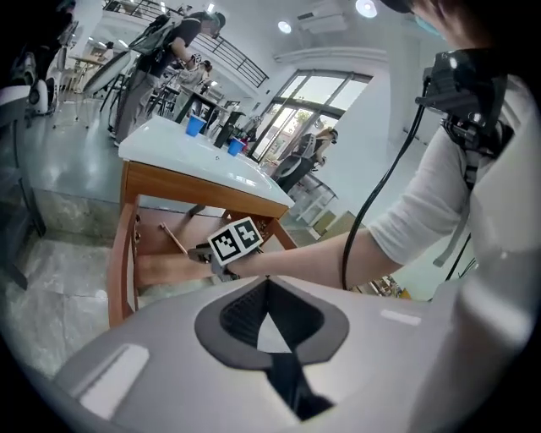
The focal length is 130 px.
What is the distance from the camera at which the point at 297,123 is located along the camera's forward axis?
3.34 meters

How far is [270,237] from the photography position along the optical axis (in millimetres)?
597

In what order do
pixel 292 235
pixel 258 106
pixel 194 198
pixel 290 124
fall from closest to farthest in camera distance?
pixel 194 198, pixel 292 235, pixel 290 124, pixel 258 106

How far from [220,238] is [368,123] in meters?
3.27

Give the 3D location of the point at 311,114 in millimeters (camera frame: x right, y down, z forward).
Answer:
(1260, -2959, 3066)

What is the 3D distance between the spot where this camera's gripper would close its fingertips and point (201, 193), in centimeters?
27.4

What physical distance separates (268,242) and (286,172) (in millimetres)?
1394

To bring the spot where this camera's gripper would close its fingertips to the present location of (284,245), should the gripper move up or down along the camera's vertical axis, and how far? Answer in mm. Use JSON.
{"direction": "down", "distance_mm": 80}

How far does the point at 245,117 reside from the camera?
4034 millimetres

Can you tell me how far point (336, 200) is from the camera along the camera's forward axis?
225.0cm

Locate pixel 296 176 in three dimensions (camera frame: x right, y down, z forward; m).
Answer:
(0.435, -0.613, 1.930)

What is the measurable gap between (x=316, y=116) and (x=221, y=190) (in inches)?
161.54

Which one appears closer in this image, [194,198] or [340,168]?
[194,198]

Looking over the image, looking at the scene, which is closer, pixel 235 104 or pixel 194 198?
pixel 194 198

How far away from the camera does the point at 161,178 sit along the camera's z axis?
21.3 centimetres

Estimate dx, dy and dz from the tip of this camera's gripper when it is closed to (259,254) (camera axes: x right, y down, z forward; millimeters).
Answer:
(-26, 28, 144)

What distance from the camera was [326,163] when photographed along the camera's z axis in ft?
7.82

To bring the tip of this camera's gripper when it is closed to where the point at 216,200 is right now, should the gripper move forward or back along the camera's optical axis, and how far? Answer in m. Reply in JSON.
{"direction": "forward", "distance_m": 0.221}

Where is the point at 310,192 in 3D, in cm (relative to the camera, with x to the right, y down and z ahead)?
(73.3, -40.0, 214.0)

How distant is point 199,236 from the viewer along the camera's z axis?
1.782 feet

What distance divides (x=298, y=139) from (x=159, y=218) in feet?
12.59

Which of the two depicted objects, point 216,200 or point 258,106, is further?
point 258,106

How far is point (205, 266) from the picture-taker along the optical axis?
2.420 ft

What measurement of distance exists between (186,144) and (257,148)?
434.5cm

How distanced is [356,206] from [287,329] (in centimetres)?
250.7

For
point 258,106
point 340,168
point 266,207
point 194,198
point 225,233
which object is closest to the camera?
point 225,233

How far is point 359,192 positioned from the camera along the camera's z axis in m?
2.00
